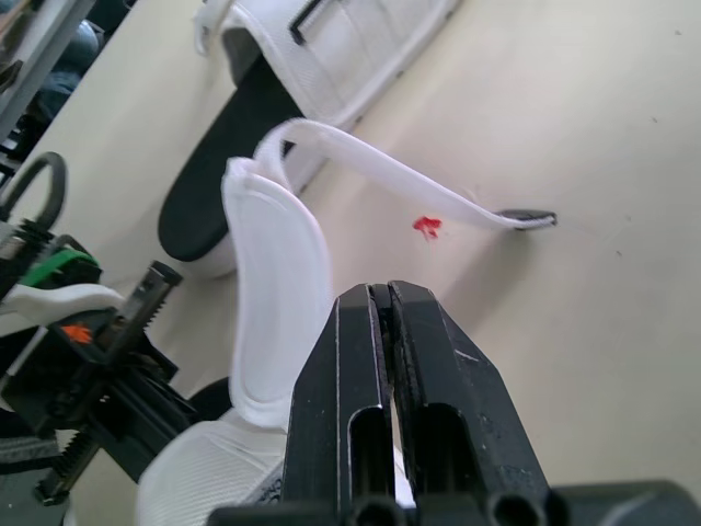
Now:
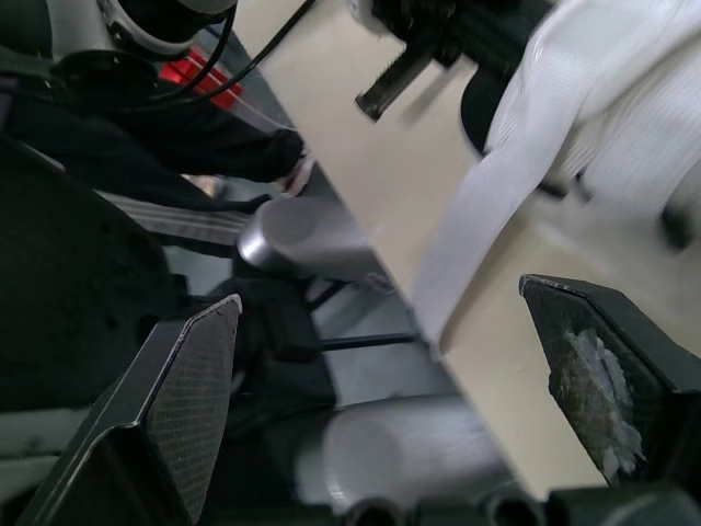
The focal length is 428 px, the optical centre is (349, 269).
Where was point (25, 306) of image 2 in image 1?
out of view
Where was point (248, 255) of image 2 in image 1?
out of view
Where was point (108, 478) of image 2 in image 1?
on the gripper
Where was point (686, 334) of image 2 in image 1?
out of view
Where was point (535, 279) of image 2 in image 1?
on the gripper
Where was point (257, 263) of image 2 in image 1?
out of view
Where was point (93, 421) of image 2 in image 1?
on the gripper
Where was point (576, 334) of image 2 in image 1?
on the gripper
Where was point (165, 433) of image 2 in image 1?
on the gripper
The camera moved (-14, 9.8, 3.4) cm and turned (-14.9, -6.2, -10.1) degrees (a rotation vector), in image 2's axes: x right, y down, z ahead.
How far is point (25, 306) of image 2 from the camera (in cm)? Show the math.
Same point in image 1: out of view, so can't triangulate
Estimated depth ≈ 17.5 cm
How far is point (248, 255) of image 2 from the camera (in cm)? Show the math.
Same point in image 1: out of view, so can't triangulate
Estimated depth ≈ 41.3 cm
